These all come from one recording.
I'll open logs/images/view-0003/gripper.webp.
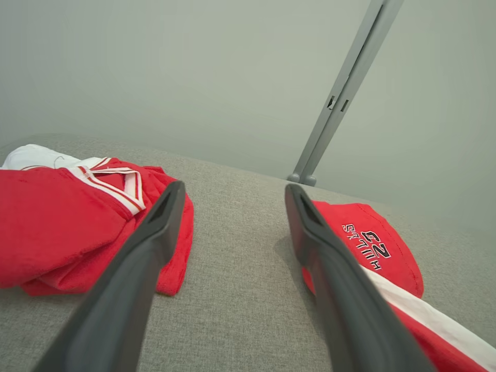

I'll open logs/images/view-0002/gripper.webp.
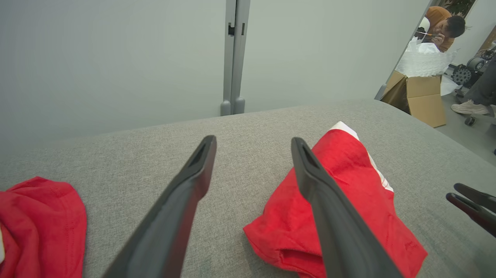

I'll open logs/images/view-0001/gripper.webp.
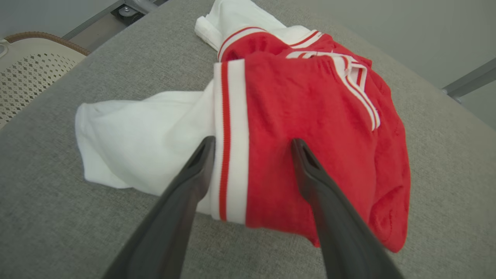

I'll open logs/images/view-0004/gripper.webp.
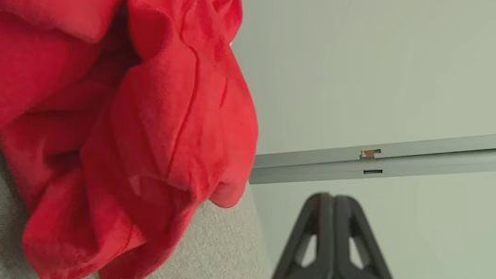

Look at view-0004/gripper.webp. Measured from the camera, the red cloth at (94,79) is 172 mm away.
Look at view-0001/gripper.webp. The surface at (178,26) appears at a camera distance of 194 mm.
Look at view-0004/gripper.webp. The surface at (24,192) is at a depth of 165 mm.
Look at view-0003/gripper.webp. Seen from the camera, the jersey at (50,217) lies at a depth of 171 mm.
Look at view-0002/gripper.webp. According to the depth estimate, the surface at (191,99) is 586 mm from the camera.
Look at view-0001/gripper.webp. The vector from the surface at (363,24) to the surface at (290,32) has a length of 378 mm.
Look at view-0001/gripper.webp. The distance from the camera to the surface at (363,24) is 451 mm.
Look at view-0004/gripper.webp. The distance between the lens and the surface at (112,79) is 173 mm.
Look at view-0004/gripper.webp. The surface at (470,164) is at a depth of 654 mm.
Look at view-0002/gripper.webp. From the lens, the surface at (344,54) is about 763 mm away.
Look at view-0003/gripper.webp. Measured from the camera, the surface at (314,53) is 570 mm away.
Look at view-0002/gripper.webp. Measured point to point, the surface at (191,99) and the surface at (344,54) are 633 mm apart.
